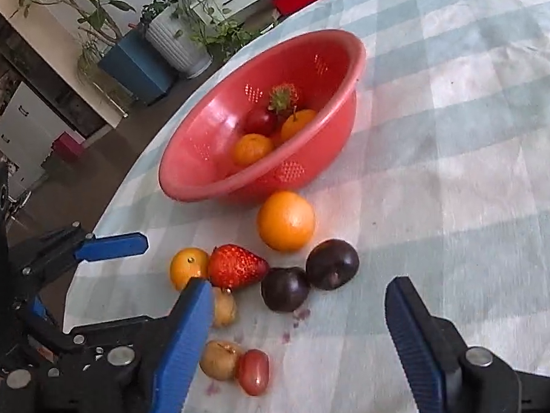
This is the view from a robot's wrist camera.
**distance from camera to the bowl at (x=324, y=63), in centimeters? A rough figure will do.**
Approx. 32 cm.

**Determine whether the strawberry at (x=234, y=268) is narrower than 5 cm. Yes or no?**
Yes.

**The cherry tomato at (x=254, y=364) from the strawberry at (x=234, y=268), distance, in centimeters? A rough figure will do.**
Approx. 7 cm.

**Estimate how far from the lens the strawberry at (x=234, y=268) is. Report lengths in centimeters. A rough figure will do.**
Approx. 23 cm.

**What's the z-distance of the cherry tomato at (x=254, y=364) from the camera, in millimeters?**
Approx. 191 mm.

